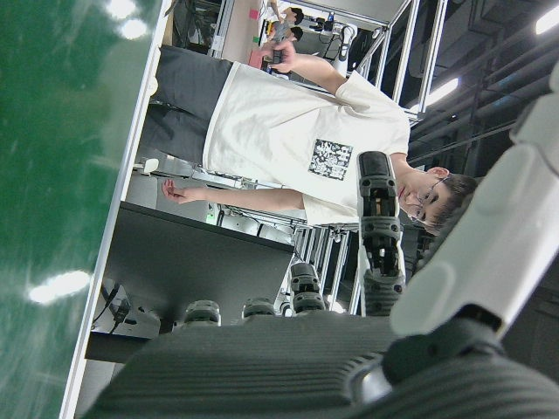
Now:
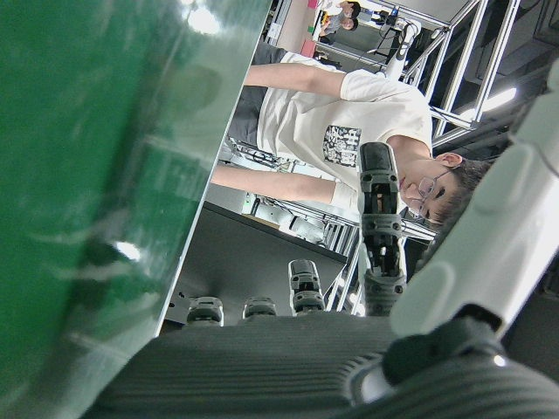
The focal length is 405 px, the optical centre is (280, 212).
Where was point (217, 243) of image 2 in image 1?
[168, 251]
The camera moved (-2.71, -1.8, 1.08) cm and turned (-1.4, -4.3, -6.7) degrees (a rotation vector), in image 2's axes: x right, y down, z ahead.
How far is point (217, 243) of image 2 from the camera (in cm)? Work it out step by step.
Same point in image 1: (168, 251)
Lens distortion: small
Corrected for the turn = (168, 251) rotated by (1.4, 4.3, 6.7) degrees = (197, 229)
Disparity in x = 197 − 217 = -20 px
Pixels from centre = 197 − 280 = -83 px
Depth = (focal length × move right − pixels from centre × move ahead) / disparity = (405 × (-2.71) − (-83) × 1.08) / (-20) = (-1097.55 − (-89.64)) / (-20) = -1007.91 / (-20) = 50.4 cm
